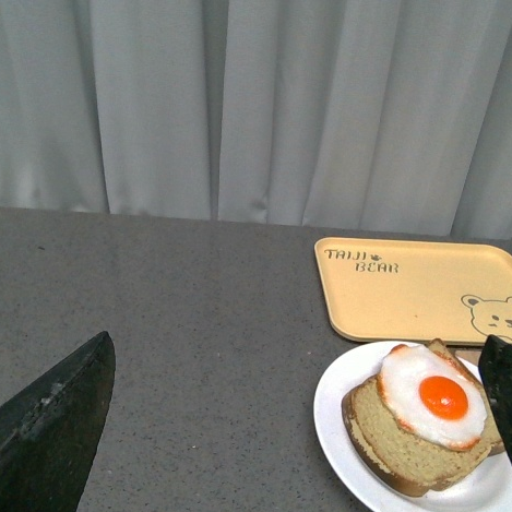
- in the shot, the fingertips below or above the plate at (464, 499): above
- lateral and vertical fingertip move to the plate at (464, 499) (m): right: 0.161; down: 0.265
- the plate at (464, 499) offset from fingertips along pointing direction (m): 0.130
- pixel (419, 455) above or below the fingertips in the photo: below
